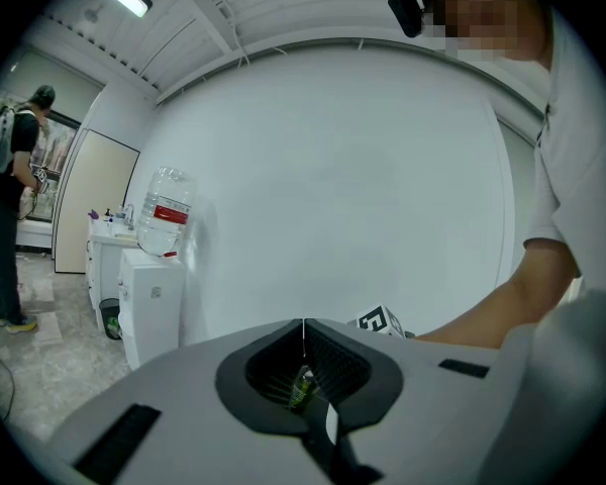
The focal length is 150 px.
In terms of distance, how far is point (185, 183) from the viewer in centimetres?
70.3

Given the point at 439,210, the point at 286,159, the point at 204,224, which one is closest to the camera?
the point at 439,210

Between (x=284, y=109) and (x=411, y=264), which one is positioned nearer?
(x=411, y=264)

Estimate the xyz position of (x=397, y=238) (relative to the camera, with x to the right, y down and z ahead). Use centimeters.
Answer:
(36.7, -1.5, 53.9)

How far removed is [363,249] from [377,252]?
0.056 meters

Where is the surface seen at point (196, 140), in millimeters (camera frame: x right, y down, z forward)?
(-866, -835, 964)

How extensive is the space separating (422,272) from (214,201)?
1086 millimetres

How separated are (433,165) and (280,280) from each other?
0.863 metres

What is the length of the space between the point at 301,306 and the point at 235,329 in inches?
15.29

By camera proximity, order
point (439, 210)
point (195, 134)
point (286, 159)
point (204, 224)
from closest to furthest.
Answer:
point (439, 210)
point (286, 159)
point (204, 224)
point (195, 134)

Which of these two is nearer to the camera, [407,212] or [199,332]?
[407,212]

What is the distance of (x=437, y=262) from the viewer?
0.484m

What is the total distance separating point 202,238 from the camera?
797 millimetres

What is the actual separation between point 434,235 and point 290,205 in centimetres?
62.2

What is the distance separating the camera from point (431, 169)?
51.8 centimetres

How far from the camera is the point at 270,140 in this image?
29.50 inches

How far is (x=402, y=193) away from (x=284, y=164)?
55.5cm

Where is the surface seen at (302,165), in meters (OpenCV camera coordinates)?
(-0.002, -0.366, 0.678)

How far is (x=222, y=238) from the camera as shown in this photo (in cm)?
75.5

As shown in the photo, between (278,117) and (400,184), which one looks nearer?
(400,184)

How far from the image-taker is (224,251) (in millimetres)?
743

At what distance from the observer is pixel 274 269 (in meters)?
0.659

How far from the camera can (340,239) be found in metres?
0.597
